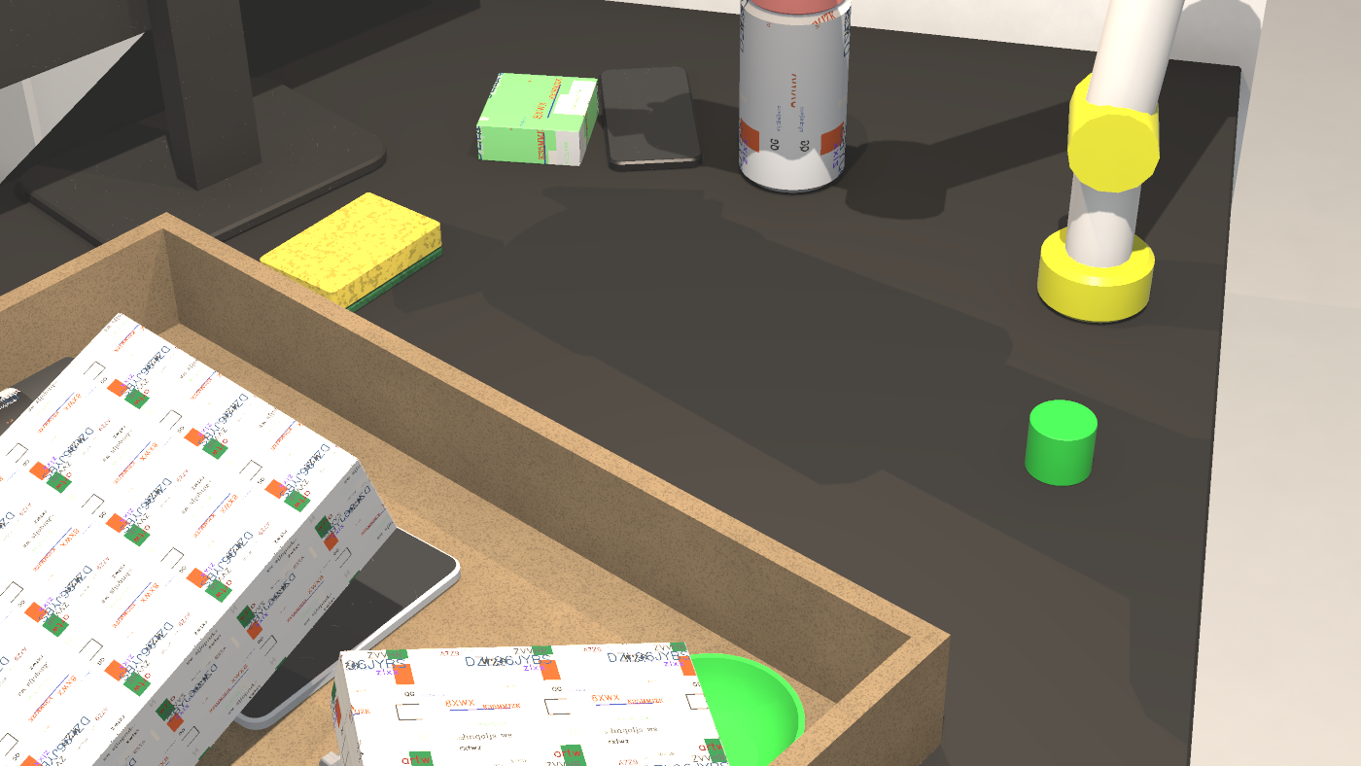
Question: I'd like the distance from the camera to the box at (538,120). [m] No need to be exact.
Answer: 1.5 metres

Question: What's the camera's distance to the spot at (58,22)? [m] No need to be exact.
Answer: 1.4 metres

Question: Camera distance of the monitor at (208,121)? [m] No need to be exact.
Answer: 1.5 metres

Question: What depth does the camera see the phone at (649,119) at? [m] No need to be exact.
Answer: 1.6 metres

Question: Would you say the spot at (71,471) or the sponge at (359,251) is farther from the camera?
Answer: the sponge at (359,251)

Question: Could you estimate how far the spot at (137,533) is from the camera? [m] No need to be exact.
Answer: 1.0 metres

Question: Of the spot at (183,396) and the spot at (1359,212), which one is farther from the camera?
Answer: the spot at (1359,212)

